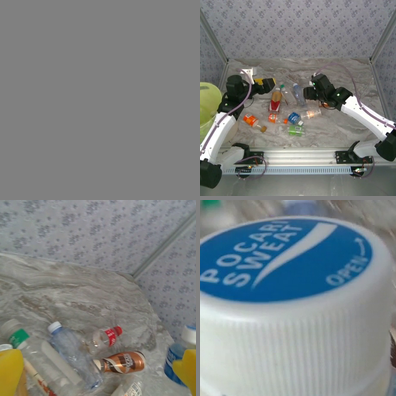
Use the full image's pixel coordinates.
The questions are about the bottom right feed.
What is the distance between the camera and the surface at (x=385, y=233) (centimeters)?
about 33.5 cm
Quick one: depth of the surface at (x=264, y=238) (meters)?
about 0.076 m
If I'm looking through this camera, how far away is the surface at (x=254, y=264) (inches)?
about 2.6 in
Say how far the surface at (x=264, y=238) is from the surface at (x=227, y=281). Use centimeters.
about 1.8 cm
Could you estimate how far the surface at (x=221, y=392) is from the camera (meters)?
about 0.063 m
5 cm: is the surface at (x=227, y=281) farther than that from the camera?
yes
